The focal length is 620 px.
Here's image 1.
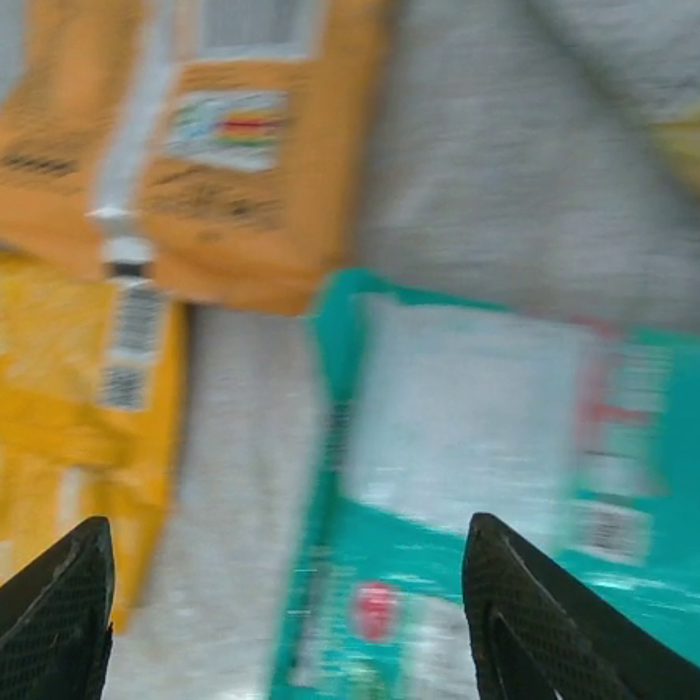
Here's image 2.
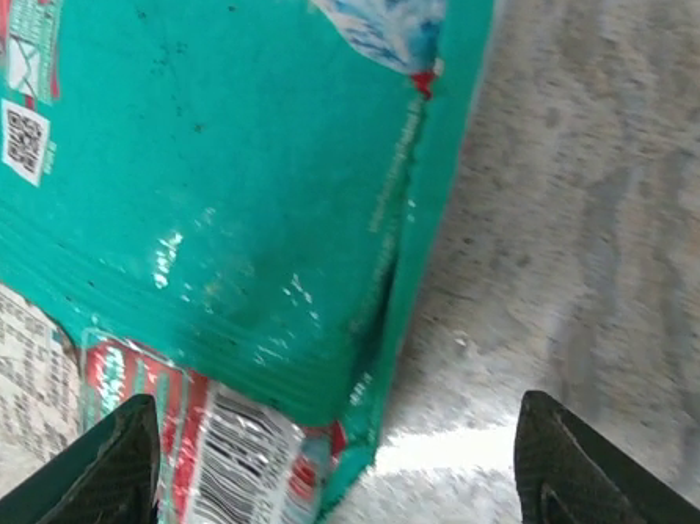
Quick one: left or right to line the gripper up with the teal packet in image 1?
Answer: right
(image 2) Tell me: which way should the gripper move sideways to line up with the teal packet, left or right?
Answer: left
